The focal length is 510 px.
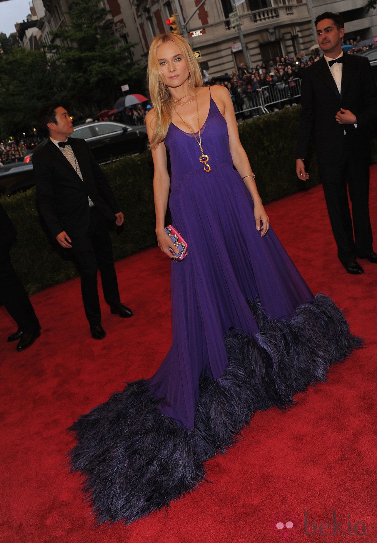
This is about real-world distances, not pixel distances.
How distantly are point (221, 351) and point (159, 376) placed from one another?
0.53 meters

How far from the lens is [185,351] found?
302cm

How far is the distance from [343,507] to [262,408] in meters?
0.94

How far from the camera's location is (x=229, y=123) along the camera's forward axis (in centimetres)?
312

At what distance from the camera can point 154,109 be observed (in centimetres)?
301

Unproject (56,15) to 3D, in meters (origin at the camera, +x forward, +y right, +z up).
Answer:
(62.47, -16.07, 31.21)

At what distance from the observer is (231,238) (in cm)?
318

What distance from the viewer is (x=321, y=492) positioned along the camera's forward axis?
2.34 meters

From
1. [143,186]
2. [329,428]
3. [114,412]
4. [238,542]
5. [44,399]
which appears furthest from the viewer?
[143,186]

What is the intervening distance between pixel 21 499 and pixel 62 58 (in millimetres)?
39682

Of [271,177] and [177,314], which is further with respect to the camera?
[271,177]

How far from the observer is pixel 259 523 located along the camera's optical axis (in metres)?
2.28

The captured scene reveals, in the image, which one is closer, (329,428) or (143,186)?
(329,428)

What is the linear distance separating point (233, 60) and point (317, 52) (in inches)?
474

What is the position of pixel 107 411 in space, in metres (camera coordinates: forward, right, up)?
(3.34, -0.52, -0.91)

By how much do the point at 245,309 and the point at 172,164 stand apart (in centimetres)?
99

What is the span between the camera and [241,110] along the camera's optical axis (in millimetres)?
20906

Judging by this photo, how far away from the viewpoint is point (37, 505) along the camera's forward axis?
291 cm

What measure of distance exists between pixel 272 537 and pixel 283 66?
76.2 ft

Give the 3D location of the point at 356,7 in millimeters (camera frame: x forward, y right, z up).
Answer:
(40000, 13048, 20583)

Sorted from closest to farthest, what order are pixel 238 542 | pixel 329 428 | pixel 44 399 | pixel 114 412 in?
pixel 238 542
pixel 329 428
pixel 114 412
pixel 44 399

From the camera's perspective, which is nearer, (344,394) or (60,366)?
(344,394)

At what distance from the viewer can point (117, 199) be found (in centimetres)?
782
